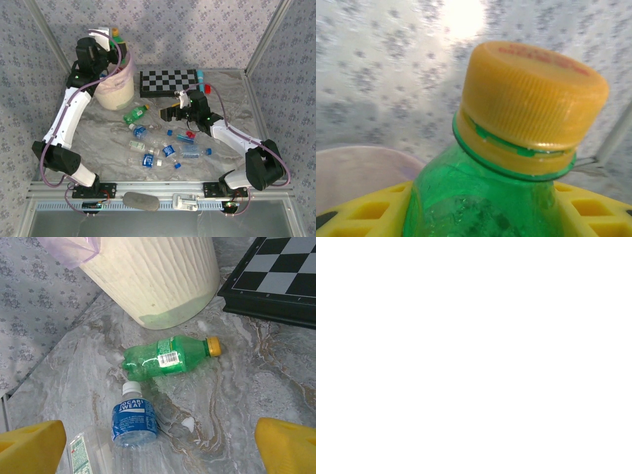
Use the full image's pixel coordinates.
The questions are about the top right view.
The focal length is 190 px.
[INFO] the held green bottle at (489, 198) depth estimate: 2.7 inches
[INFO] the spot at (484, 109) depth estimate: 2.6 inches
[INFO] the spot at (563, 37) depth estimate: 17.2 inches
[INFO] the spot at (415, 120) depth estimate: 16.7 inches
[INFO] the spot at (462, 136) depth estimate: 3.0 inches
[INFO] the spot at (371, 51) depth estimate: 12.5 inches
